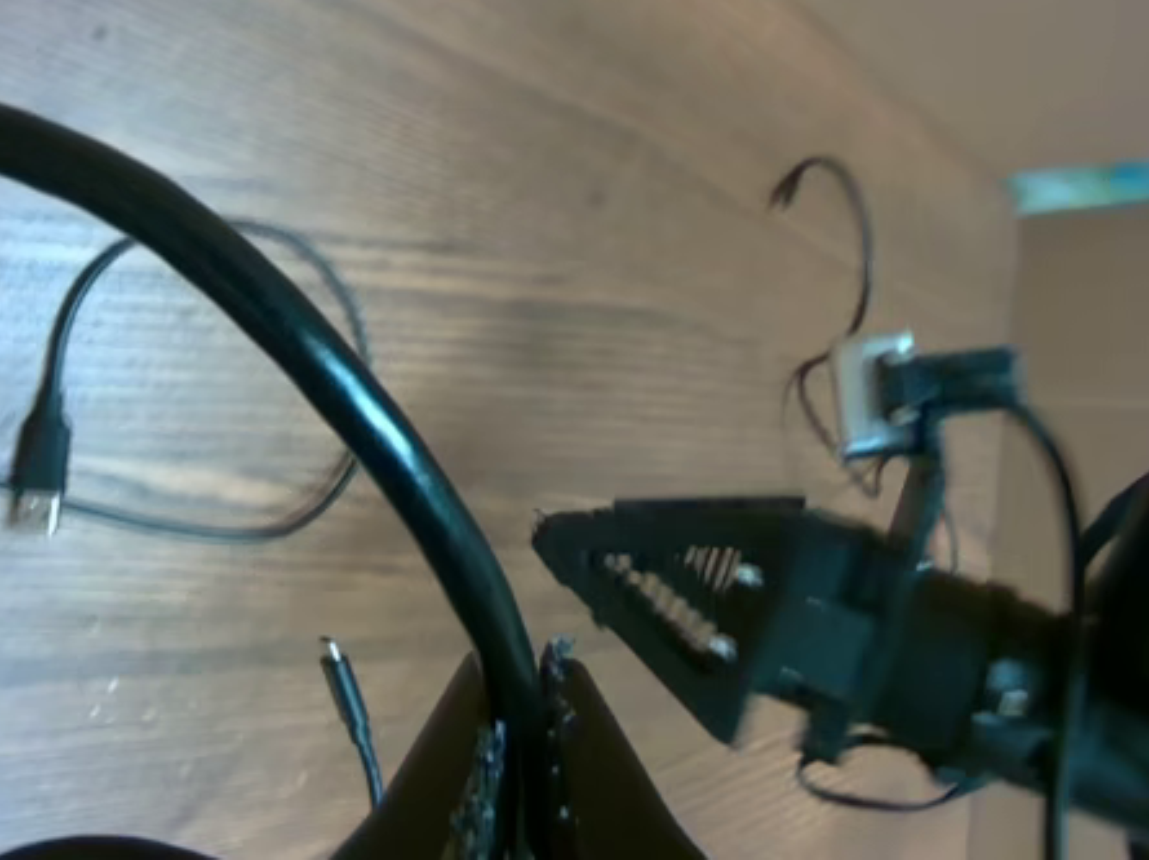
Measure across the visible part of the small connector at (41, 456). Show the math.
Real span ~ 4.7 cm
Edges: (32, 531), (49, 398)
Apparent span = sqrt((49 - 32)**2 + (531 - 398)**2) = 134 px
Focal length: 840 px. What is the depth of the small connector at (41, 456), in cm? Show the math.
Depth = focal length * real span / apparent span = 840 * 4.7 / 134 = 29.5 cm
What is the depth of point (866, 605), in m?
0.230
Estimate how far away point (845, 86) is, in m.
0.663
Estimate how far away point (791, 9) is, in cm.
60.8
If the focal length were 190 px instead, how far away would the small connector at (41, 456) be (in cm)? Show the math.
Depth = focal length * real span / apparent span = 190 * 4.7 / 134 = 6.7 cm
